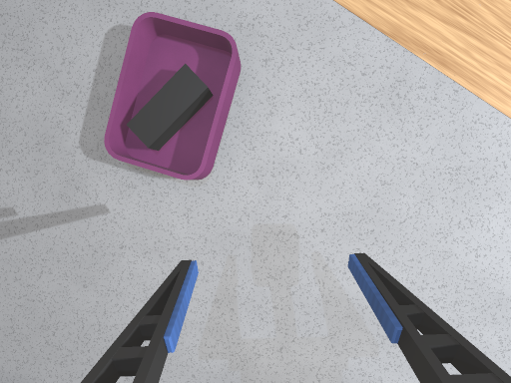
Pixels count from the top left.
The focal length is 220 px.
I want to touch the tray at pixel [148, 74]. How should I move, in my own frame? Answer in mm.
left by 102 millimetres / up by 82 millimetres / forward by 156 millimetres
Do the fingers need to come up or go down in the wrist cam's view to aim at the block?
up
does the tool need to go right to center on the block
Reply YES or NO.
NO
Quick one: depth of the spot at pixel [473, 316]? Answer in mm.
198 millimetres
